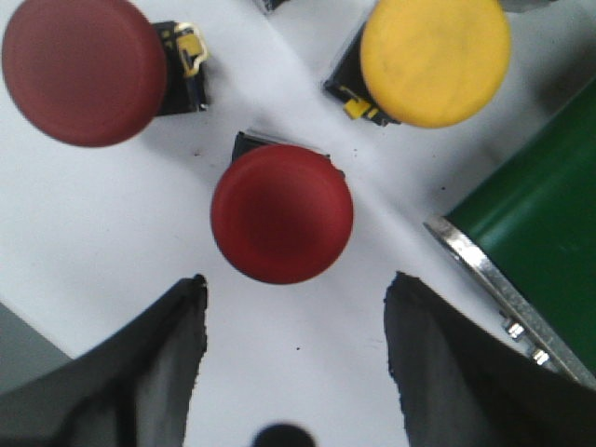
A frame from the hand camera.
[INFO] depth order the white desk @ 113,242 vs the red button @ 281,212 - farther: the white desk
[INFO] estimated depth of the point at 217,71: 0.18 metres
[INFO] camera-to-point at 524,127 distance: 0.19 metres
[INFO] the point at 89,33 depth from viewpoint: 0.11 metres
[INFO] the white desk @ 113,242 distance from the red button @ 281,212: 0.11 metres
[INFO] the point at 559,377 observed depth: 0.07 metres
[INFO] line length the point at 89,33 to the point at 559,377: 0.12 metres
